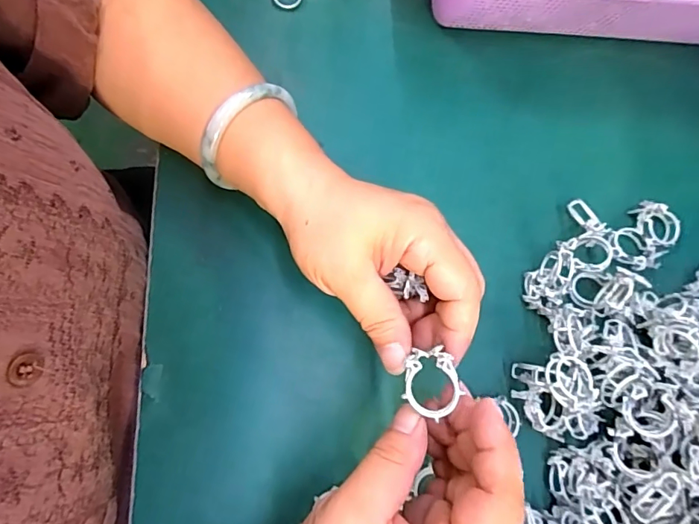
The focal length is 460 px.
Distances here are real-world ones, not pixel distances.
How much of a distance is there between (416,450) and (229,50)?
0.762ft

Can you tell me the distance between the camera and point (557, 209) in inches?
13.51

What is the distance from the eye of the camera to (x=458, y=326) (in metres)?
0.220

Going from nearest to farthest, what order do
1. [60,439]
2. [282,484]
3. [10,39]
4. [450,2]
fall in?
[60,439] → [10,39] → [282,484] → [450,2]

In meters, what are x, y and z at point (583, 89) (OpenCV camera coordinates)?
(0.180, -0.136, 0.365)

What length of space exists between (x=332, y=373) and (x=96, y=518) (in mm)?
139

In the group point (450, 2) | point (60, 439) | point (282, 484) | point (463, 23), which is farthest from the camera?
point (463, 23)

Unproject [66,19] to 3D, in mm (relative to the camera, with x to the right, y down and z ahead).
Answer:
(-143, -122, 214)

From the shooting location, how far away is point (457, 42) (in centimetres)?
35.3

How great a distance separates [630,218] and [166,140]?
0.324 metres

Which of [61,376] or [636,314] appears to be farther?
[636,314]

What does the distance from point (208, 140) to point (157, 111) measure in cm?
4.3

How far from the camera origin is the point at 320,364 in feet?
0.954

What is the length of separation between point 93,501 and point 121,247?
0.117 metres

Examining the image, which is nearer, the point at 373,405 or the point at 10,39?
the point at 10,39

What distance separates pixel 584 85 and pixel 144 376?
380 millimetres

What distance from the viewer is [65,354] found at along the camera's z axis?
0.621ft

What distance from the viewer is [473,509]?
7.20 inches

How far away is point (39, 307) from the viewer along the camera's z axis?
180 mm

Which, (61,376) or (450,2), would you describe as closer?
(61,376)

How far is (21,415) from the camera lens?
0.174m

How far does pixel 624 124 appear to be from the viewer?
372mm

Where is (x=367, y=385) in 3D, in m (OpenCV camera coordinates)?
(0.010, 0.075, 0.292)
